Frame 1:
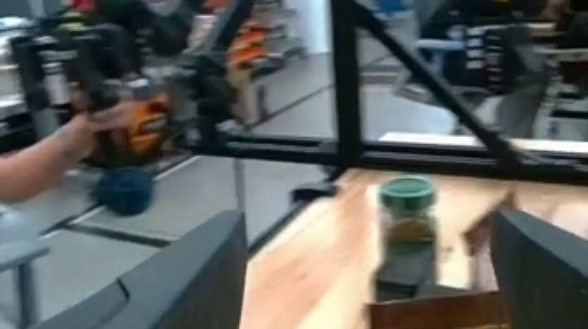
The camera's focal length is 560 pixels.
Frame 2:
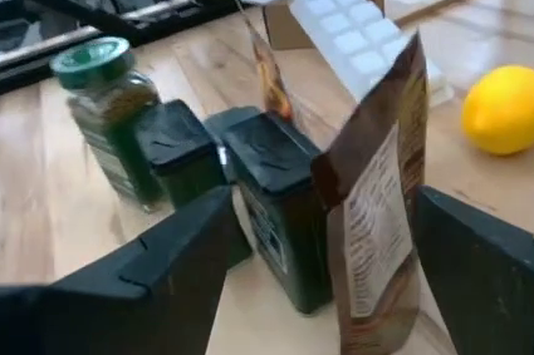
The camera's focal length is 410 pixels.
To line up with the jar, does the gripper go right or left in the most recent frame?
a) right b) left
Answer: b
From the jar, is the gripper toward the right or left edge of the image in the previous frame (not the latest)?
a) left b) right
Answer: a
